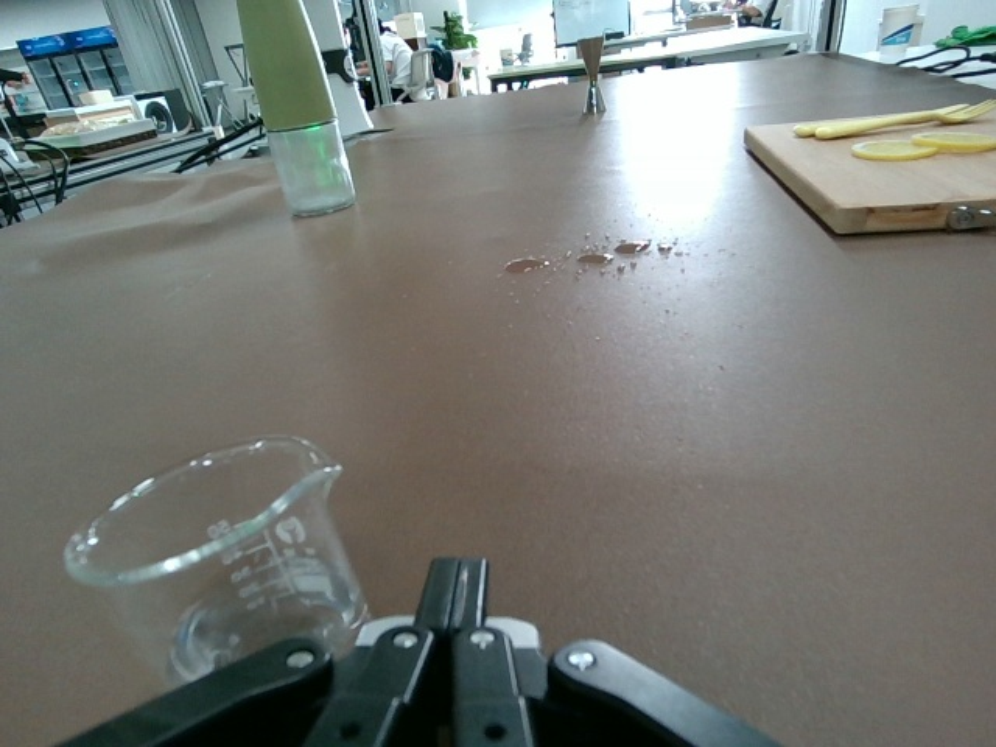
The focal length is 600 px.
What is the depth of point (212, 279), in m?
0.46
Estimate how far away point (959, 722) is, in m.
0.12
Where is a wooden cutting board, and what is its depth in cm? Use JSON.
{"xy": [859, 195], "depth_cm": 38.6}
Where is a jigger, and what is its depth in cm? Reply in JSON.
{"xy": [589, 47], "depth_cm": 100.1}
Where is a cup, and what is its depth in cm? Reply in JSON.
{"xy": [220, 561], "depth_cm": 18.1}
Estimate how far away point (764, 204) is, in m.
0.45
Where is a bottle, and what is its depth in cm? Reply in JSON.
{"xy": [277, 38], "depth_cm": 53.9}
